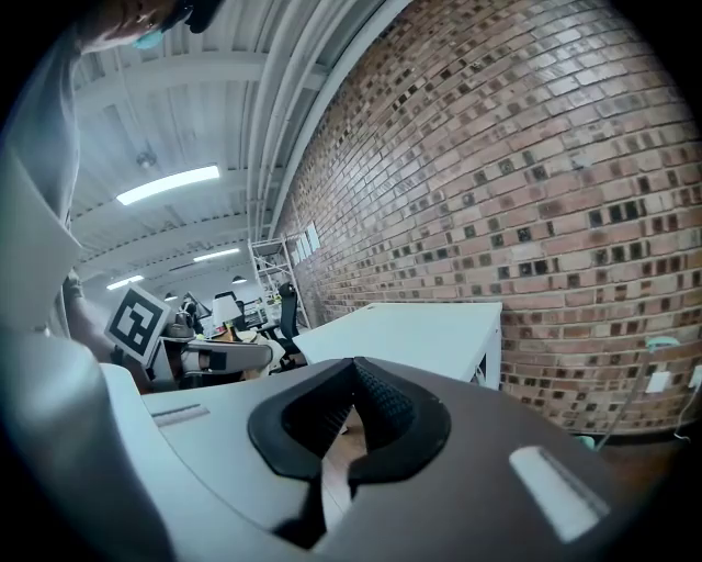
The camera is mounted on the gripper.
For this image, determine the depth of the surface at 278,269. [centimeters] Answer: Around 289.5 centimeters
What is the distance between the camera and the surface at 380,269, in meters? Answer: Around 1.050 meters
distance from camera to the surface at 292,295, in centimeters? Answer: Around 178.4 centimeters
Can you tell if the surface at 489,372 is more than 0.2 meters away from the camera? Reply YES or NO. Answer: YES
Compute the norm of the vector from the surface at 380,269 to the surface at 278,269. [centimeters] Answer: Around 241.7 centimeters
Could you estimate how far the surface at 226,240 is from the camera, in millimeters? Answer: Around 3859 millimeters
